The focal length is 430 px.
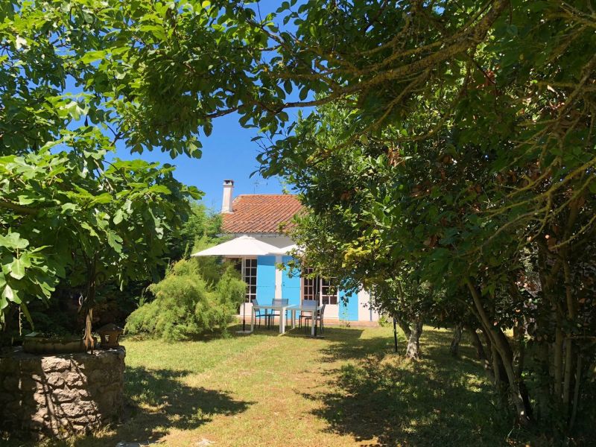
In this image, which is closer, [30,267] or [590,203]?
[30,267]

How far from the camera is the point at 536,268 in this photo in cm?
402

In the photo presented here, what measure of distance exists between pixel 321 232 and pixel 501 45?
208 inches

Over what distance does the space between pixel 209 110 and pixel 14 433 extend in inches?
162

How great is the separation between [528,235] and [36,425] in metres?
5.06

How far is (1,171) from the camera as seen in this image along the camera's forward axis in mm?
3135

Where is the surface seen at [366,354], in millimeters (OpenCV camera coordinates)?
(1523, 2890, 9453)

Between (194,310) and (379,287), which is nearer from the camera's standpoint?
(379,287)

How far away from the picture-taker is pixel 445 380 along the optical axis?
22.8 feet

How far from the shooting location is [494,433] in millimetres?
4324

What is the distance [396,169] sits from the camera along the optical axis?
4.11 meters

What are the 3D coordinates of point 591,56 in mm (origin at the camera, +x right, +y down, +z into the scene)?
(1505, -856, 2189)

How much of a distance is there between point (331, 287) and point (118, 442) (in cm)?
482

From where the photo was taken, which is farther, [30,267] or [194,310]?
[194,310]

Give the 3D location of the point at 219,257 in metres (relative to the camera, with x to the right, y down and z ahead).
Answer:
(-2.67, 1.15, 14.52)

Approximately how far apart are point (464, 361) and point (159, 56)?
8.28 m

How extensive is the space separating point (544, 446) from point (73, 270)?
5157mm

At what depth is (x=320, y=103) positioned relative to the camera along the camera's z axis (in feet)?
8.85

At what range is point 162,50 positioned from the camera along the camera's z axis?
2602mm

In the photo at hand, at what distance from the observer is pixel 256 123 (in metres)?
2.92

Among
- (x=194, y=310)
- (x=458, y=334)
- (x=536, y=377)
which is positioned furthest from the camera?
(x=194, y=310)

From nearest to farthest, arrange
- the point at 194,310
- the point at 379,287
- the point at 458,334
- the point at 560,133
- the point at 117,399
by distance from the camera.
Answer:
the point at 560,133
the point at 117,399
the point at 379,287
the point at 458,334
the point at 194,310

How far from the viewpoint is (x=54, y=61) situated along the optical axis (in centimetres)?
487
